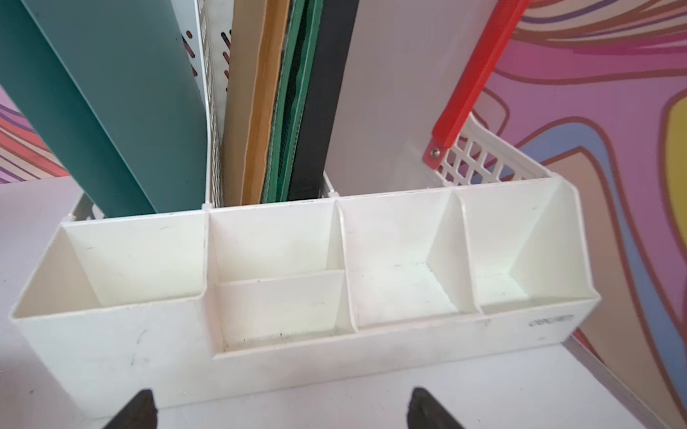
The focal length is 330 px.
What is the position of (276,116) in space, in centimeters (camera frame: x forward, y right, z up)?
(17.8, -3.9, 5.0)

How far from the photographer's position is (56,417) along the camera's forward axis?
16.3 cm

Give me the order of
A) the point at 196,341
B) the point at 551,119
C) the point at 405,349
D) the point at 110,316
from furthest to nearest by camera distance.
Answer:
the point at 551,119 → the point at 405,349 → the point at 196,341 → the point at 110,316

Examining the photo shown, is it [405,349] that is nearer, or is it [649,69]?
[405,349]

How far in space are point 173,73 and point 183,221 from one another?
15.8cm

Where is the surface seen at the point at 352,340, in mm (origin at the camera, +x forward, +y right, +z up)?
(191, 3, -68)

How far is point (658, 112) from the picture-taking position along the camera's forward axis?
26.6 centimetres

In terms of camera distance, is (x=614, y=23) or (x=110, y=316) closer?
(x=110, y=316)

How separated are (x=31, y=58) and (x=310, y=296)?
0.19 meters

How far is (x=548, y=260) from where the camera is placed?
275 mm

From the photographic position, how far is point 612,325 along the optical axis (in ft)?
1.02

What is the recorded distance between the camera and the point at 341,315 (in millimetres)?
210

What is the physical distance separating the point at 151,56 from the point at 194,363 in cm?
21.3

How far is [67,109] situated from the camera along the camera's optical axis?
14.7cm

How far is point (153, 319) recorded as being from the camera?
0.448 feet

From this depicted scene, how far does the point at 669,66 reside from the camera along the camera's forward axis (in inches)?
10.13

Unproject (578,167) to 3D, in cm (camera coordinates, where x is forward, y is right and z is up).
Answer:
(31.3, 18.9, 3.6)

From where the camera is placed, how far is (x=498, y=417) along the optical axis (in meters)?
0.21

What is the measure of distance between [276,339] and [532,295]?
8.12 inches

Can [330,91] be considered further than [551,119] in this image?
No

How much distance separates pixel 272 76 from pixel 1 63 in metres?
0.12

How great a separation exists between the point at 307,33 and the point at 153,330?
0.502 ft

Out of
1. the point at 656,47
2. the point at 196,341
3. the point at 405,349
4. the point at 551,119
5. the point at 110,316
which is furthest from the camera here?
the point at 551,119
